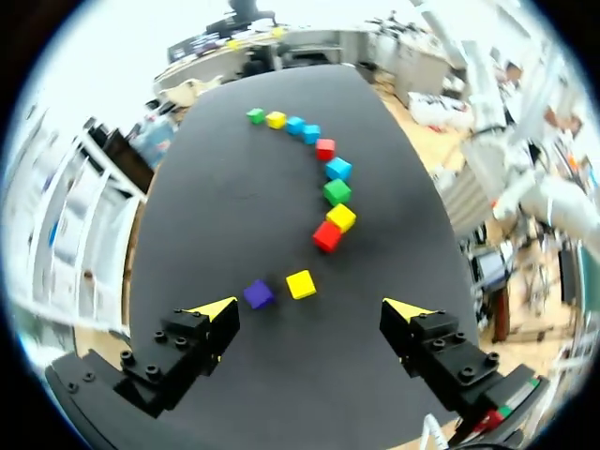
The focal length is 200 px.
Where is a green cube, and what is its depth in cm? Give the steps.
Pixel: (336, 191)
Opposite edges: (328, 182), (345, 202)
Size in pixels = √((345 − 328)² + (202 − 182)²) = 26 px
True size ≈ 4.4 cm
Depth = focal length × true size / size in pixels = 200 × 4.4 / 26 = 33.8 cm
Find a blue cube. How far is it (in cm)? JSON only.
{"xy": [338, 169], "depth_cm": 33.2}
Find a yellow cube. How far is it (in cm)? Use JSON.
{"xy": [301, 283], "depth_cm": 25.8}
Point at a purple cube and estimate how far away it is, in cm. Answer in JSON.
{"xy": [257, 294], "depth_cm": 25.4}
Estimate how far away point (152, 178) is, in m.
1.52
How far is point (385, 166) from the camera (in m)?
0.37
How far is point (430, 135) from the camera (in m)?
1.47
